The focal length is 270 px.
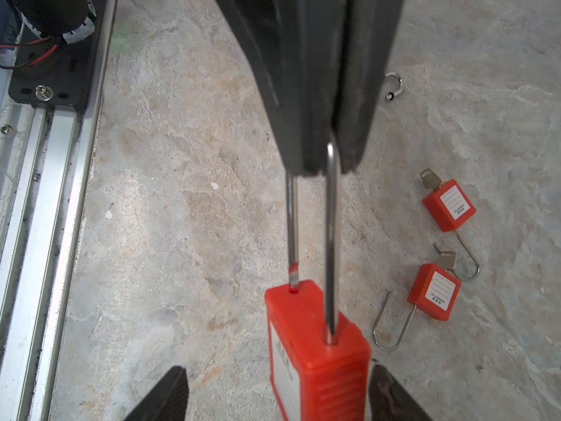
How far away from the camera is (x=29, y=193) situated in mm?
267

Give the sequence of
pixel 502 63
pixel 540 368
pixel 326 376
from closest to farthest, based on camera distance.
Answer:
pixel 326 376
pixel 540 368
pixel 502 63

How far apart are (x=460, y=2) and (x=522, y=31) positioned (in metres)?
0.107

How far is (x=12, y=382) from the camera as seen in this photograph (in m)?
0.222

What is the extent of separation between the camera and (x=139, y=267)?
267 millimetres

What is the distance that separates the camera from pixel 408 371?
0.942ft

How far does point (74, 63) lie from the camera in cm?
30.0

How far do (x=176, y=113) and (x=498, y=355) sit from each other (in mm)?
452

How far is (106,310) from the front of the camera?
0.251m

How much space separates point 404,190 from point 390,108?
0.107m

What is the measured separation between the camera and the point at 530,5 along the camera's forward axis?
471 millimetres

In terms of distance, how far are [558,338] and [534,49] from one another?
1.293ft

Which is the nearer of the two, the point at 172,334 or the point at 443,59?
the point at 172,334

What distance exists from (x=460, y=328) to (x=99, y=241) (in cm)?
40.2

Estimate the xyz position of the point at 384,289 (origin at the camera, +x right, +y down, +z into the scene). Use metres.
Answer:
(0.117, 0.085, 0.306)

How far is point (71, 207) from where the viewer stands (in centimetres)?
26.8

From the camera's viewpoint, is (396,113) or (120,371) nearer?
(120,371)

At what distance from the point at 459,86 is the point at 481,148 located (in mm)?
90

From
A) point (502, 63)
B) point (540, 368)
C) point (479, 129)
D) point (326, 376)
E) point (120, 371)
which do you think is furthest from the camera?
point (502, 63)

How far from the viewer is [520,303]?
332 millimetres

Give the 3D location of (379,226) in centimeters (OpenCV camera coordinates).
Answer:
(11.7, 1.9, 32.5)

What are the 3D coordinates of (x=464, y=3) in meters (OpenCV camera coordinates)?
(0.279, -0.293, 0.445)

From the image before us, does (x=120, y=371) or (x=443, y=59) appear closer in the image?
(x=120, y=371)
